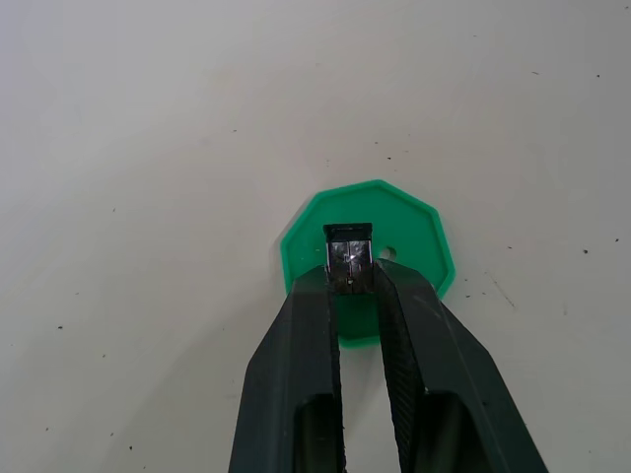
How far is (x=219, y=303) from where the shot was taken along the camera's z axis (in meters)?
0.112

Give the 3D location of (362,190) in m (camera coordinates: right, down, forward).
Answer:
(0.013, -0.015, 0.115)

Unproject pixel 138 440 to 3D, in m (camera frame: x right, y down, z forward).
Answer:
(-0.048, 0.053, 0.102)

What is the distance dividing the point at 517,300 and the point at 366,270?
0.040m

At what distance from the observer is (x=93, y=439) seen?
10.4 cm

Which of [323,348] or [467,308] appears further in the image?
[467,308]

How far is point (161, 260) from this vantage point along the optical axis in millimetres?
120

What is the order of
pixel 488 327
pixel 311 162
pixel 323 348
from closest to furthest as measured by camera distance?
1. pixel 323 348
2. pixel 488 327
3. pixel 311 162

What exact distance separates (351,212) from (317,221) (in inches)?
0.40

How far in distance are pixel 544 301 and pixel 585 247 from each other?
0.019 metres

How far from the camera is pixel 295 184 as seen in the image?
12.1cm

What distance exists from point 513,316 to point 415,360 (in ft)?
0.163

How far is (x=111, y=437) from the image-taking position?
10.4cm

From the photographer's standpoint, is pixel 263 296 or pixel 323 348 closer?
pixel 323 348

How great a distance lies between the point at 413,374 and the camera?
0.063 m

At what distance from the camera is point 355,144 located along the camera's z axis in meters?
0.124

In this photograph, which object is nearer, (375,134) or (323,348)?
(323,348)

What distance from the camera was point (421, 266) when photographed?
0.105m

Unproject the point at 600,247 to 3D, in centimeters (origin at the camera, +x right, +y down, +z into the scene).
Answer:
(7.7, 0.2, 10.3)

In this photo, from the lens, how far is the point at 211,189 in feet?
0.414

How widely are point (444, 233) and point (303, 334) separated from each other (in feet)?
0.192

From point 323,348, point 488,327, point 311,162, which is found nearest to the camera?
point 323,348
